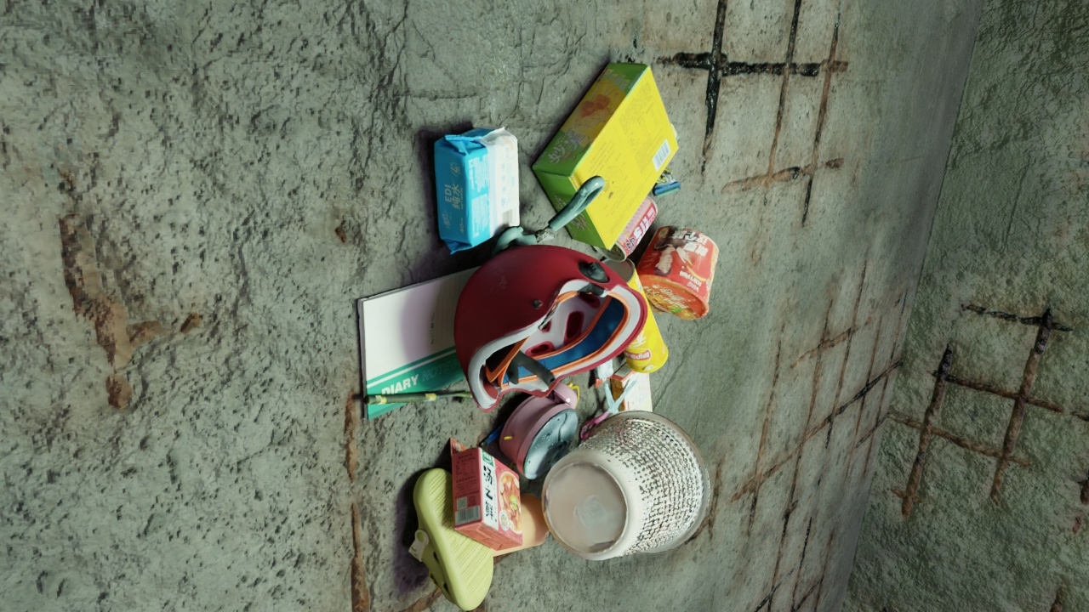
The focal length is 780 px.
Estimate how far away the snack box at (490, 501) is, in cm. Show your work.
Opposite edges: (483, 449), (488, 547)
Real span ≈ 13.0 cm
Apparent span = √((488 − 483)² + (547 − 449)²) = 98 px
Distance from the camera = focal length × real span / apparent span = 780 × 13.0 / 98 = 103.5 cm
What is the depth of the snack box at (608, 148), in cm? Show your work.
Opposite edges: (651, 68), (552, 207)
Real span ≈ 23.5 cm
Apparent span = √((651 − 552)² + (207 − 68)²) = 171 px
Distance from the camera = focal length × real span / apparent span = 780 × 23.5 / 171 = 107.2 cm
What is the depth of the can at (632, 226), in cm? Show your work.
Opposite edges: (603, 257), (657, 207)
Real span ≈ 10.8 cm
Apparent span = √((657 − 603)² + (257 − 207)²) = 74 px
Distance from the camera = focal length × real span / apparent span = 780 × 10.8 / 74 = 113.8 cm
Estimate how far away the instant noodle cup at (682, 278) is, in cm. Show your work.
Opposite edges: (683, 227), (683, 319)
Real span ≈ 14.7 cm
Apparent span = 319 − 227 = 92 px
Distance from the camera = focal length × real span / apparent span = 780 × 14.7 / 92 = 124.6 cm
